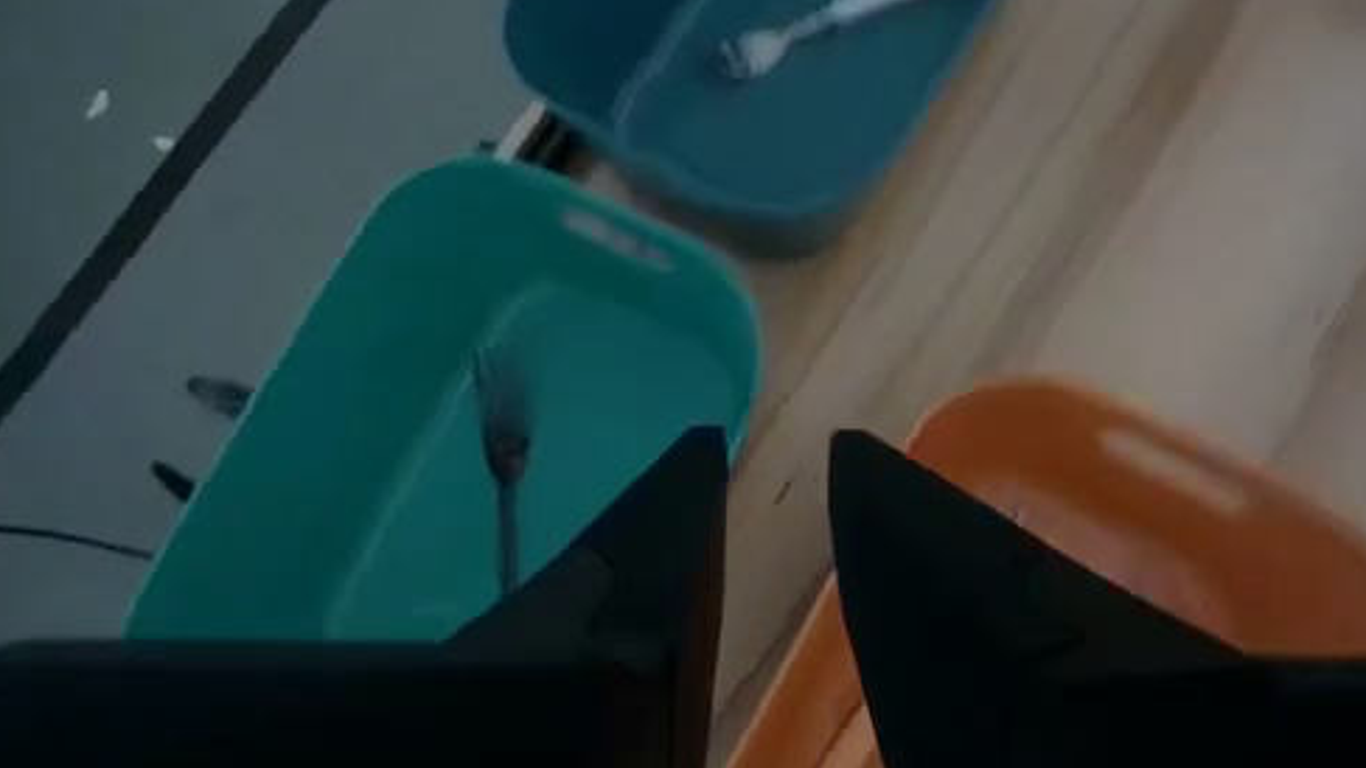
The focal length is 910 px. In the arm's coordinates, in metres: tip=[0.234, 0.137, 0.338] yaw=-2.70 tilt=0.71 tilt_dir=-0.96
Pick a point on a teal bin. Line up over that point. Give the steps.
Teal bin: pixel (332, 547)
Spot straight below the gripper: (844, 610)
Gap right in the image ~ -0.248 m
Gap up in the image ~ 0.030 m
Image right, in the arm's axes = (cos(yaw), sin(yaw)) = (cos(-2.70), sin(-2.70)) = (-0.904, -0.427)
Image up, in the arm's axes = (-sin(yaw), cos(yaw)) = (0.427, -0.904)
Move = gap right * image right + gap up * image up = -0.248 * (-0.904, -0.427) + 0.030 * (0.427, -0.904) = (0.237, 0.079) m
Target = tip + move = (0.234, 0.137) + (0.237, 0.079) = (0.471, 0.216) m
Distance to move = sqrt(0.237**2 + 0.079**2) = 0.250 m
Lined up to begin with (within 0.02 m)? 0.250 >= 0.02, so no
